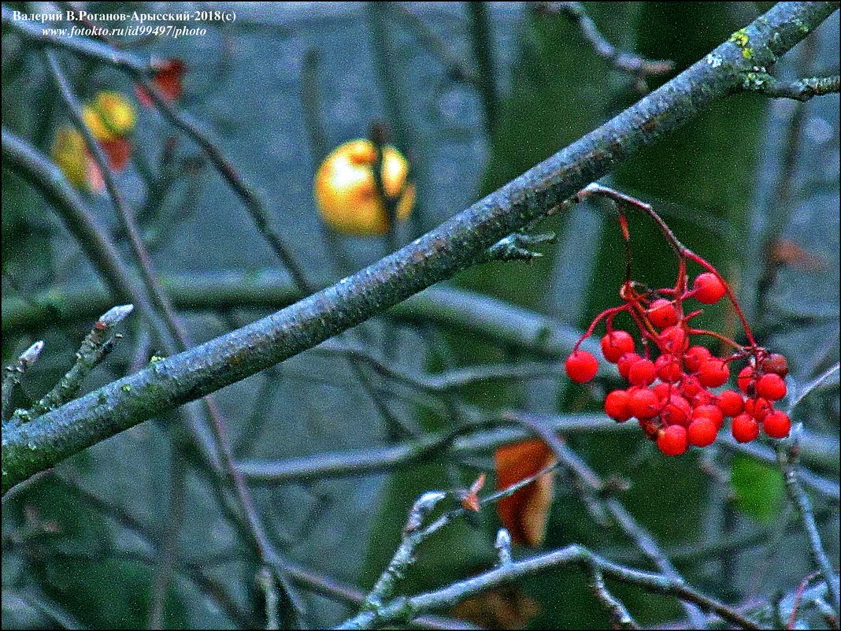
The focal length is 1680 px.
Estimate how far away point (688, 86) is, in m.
0.480
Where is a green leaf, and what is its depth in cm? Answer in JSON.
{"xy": [757, 489], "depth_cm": 86.7}
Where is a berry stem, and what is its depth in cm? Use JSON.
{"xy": [672, 243], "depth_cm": 53.1}
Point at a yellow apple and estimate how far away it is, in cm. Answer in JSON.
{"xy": [360, 188], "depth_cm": 109.4}
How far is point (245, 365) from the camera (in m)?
0.478
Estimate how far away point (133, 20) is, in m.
0.991
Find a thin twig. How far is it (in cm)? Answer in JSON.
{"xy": [82, 362], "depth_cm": 49.1}
